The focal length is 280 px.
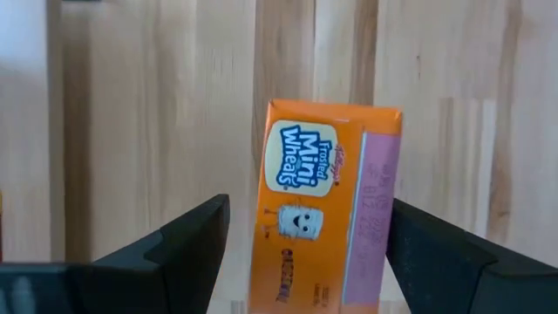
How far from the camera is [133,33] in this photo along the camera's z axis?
0.690ft

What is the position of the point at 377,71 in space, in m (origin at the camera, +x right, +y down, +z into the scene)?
(0.070, -0.064, 0.205)

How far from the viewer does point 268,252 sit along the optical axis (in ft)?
0.29

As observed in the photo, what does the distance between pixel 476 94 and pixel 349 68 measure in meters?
0.09

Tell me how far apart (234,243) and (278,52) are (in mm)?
147

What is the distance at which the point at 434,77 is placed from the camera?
20.3 centimetres

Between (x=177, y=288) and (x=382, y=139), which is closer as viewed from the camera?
(x=177, y=288)

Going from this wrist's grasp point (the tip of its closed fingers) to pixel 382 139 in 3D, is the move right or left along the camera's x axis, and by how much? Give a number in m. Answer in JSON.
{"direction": "right", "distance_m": 0.021}

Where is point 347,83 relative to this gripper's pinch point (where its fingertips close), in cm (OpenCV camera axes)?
(3.8, -7.5, 9.6)

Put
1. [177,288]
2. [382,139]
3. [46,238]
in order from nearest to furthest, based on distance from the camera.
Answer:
[177,288]
[382,139]
[46,238]

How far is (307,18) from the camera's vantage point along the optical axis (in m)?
0.20

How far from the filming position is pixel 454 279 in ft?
0.22

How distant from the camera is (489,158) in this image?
0.20 metres

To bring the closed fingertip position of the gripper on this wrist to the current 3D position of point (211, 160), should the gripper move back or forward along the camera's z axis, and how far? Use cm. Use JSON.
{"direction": "forward", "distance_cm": 10.4}

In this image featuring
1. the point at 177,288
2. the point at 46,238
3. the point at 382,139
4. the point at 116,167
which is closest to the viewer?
the point at 177,288

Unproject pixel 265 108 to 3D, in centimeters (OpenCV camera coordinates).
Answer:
(-1.1, -3.8, 21.0)

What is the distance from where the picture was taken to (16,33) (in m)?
0.17

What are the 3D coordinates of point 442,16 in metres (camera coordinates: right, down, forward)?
(0.116, -0.103, 0.200)

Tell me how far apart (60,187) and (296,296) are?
0.18 metres

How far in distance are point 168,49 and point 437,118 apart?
205 mm

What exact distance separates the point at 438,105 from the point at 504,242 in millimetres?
114

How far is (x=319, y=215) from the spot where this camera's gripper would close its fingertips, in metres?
0.02

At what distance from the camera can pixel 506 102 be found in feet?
0.66

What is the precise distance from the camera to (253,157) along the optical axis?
21.2 cm

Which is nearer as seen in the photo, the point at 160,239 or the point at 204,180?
the point at 160,239

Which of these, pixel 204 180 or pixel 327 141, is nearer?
pixel 327 141

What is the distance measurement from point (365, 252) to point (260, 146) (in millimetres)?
136
